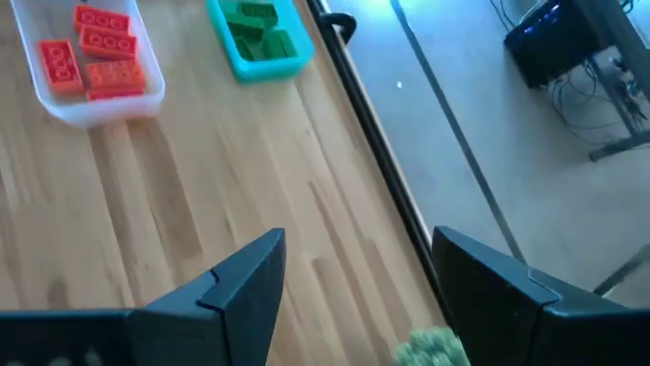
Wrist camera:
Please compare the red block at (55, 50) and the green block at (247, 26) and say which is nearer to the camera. I'd say the red block.
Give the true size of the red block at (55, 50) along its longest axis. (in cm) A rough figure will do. 7 cm end to end.
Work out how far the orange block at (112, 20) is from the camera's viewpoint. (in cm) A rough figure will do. The camera is 45 cm from the orange block at (112, 20).
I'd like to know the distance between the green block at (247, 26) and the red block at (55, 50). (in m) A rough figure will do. Looks like 0.26 m.
